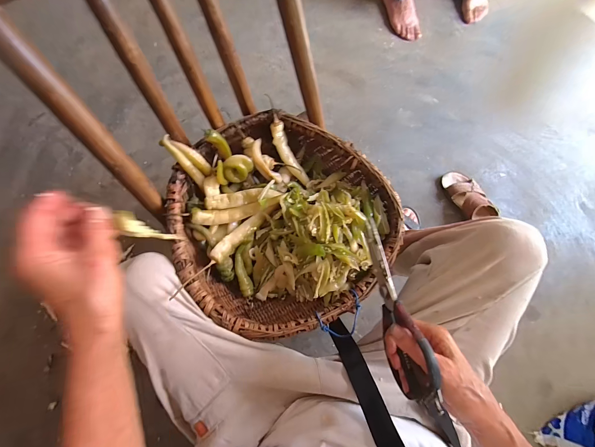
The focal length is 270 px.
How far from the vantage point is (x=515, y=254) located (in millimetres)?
368

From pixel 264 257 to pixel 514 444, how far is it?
1.251 ft

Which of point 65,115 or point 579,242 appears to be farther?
point 579,242

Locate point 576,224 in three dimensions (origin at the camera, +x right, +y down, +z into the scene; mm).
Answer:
(945, 4, 930)

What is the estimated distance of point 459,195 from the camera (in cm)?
85.5

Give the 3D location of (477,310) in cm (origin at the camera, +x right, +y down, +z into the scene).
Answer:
(25.2, 12.2, 38.5)

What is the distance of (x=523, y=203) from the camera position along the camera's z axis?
36.11 inches

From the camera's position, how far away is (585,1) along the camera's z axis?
4.599 ft

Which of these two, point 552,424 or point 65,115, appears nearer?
point 65,115

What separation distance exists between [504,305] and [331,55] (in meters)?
0.92

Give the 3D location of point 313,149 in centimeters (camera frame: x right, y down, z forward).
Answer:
(3.1, -14.2, 52.9)

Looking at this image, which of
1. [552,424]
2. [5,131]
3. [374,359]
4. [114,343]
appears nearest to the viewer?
[114,343]

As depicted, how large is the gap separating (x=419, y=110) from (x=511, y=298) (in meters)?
0.74

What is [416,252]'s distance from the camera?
571 millimetres

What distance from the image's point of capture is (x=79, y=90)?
2.861ft

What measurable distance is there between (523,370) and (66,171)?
154.8 cm

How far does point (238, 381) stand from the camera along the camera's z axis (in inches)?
15.07

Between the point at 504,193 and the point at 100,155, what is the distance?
1102mm

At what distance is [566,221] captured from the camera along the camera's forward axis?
0.93 metres

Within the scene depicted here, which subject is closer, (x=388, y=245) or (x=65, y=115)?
(x=65, y=115)

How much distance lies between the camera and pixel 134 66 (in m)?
0.34

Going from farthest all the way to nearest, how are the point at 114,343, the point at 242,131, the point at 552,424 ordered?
1. the point at 552,424
2. the point at 242,131
3. the point at 114,343

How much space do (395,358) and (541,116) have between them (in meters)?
1.02
